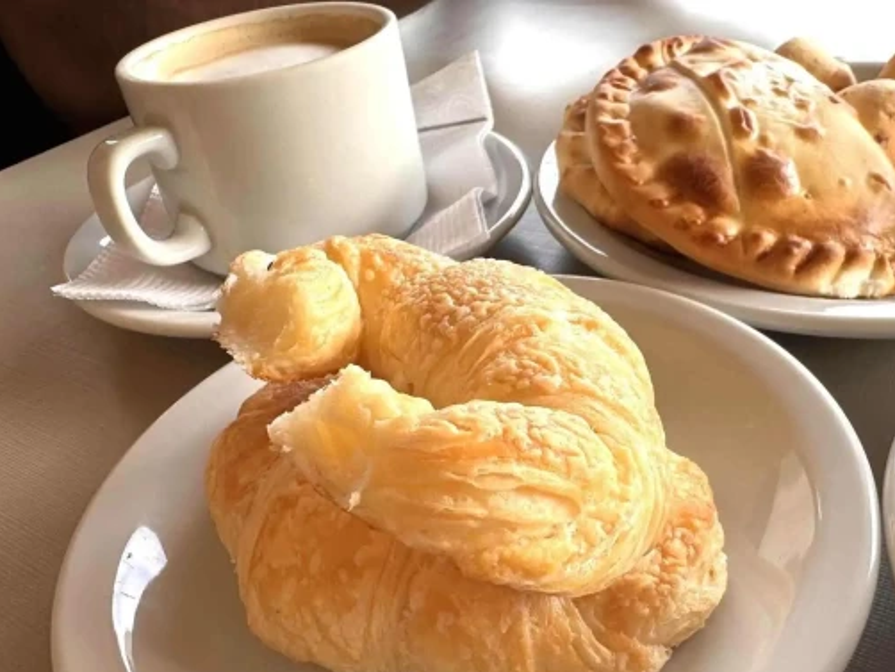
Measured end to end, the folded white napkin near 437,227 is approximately 0.144 m.
